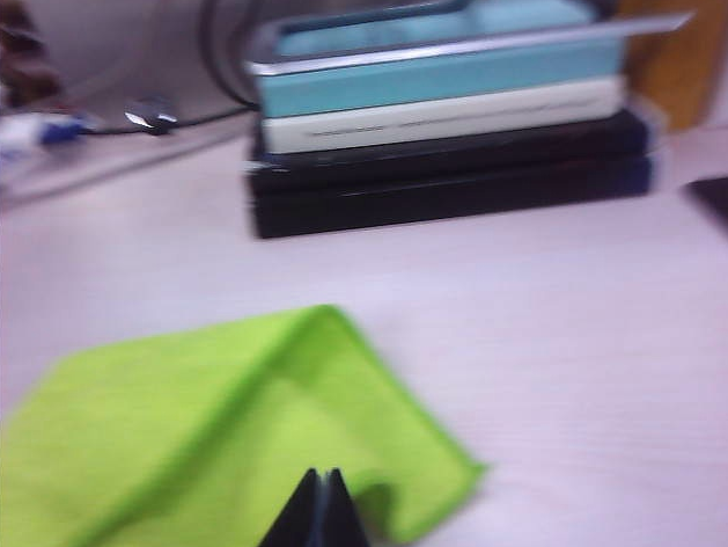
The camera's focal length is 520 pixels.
1. Depth estimate for the rag located at (226, 435), please. Report lengths in centimetres. Number only.
19.0
2. Find which of the surface at (557, 529) and the surface at (622, 213) lies farther from the camera.
surface at (622, 213)
3. From the camera's viewpoint, is the surface at (631, 461) closer in than the surface at (476, 147)? Return a boolean.
true
4. Of the surface at (410, 351) and the surface at (575, 524), which has the smaller depth?
surface at (575, 524)
5. Depth reading at the surface at (697, 205)? Report lengths in centimetres. Number only.
36.2
